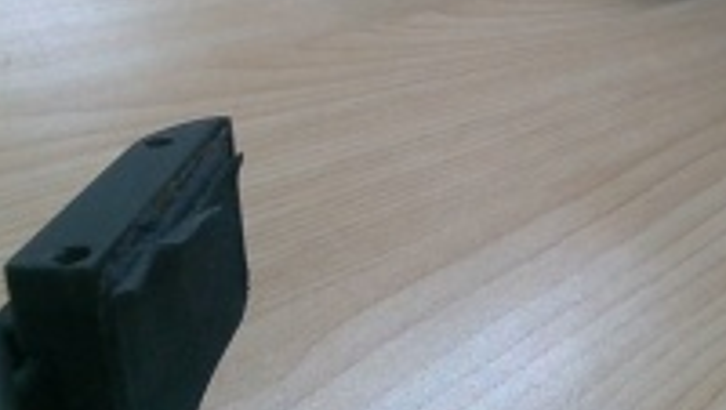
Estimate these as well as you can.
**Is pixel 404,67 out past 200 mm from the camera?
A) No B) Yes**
B)

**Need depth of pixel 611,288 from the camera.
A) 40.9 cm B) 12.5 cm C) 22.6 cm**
C)

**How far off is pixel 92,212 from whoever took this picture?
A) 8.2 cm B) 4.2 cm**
A)

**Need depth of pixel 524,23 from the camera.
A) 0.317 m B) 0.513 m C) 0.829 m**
A)

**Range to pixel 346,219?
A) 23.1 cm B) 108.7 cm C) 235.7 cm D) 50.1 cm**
A)

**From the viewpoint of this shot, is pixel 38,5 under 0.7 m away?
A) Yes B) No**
A)

